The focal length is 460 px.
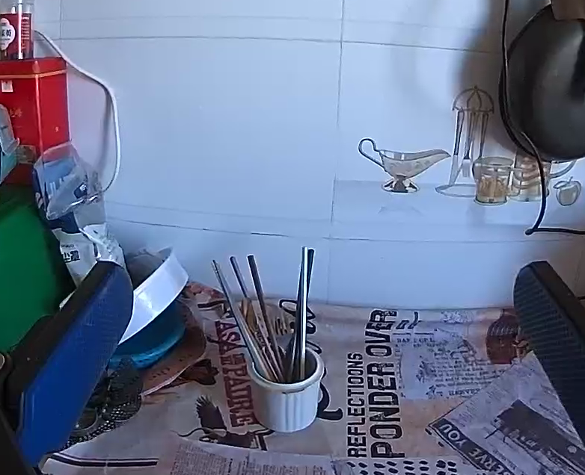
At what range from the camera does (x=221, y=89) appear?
61.8cm

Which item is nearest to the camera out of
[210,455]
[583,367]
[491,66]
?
[583,367]

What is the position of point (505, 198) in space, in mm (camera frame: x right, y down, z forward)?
(326, -50, 655)

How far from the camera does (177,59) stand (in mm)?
605

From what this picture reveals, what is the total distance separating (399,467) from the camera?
507 mm

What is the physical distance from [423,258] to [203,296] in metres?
0.354

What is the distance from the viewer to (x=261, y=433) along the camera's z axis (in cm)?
56.1

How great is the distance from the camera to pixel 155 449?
1.704 feet

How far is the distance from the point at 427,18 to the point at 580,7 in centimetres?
21.4

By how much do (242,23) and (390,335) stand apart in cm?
54.3

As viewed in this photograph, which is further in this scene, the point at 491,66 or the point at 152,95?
the point at 152,95

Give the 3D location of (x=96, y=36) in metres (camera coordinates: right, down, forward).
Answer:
(-0.301, -0.286, 0.597)

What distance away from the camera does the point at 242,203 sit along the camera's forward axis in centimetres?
69.2

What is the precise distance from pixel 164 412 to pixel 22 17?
595 mm

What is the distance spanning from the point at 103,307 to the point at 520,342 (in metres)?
0.763

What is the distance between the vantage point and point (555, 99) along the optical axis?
1.676 feet

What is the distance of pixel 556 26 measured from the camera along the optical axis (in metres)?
0.470

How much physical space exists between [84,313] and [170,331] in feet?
1.919

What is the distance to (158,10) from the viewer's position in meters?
0.575

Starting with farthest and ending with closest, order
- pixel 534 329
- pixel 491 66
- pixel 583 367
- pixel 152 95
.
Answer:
pixel 152 95 > pixel 491 66 > pixel 534 329 > pixel 583 367

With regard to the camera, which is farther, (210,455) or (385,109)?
(385,109)

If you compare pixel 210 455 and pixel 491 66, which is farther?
pixel 491 66

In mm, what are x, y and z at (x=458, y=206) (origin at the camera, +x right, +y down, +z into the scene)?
(250, -41, 666)
